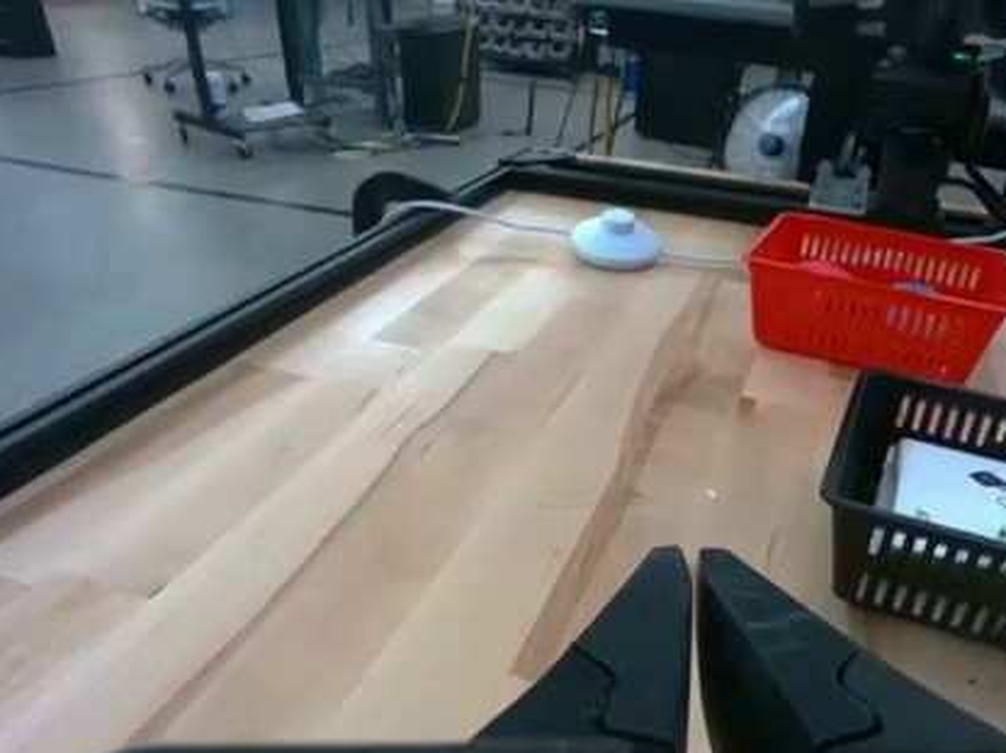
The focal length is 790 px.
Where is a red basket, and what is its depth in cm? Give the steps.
Location: (888, 299)
Edges: (750, 274), (1003, 323)
Span in pixels = √((1003 - 750)² + (323 - 274)²) = 258 px
True span ≈ 14.4 cm
Depth = focal length · true span / span in pixels = 790 · 14.4 / 258 = 44.1 cm
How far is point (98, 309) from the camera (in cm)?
208.9
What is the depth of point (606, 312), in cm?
53.5
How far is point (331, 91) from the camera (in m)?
3.60
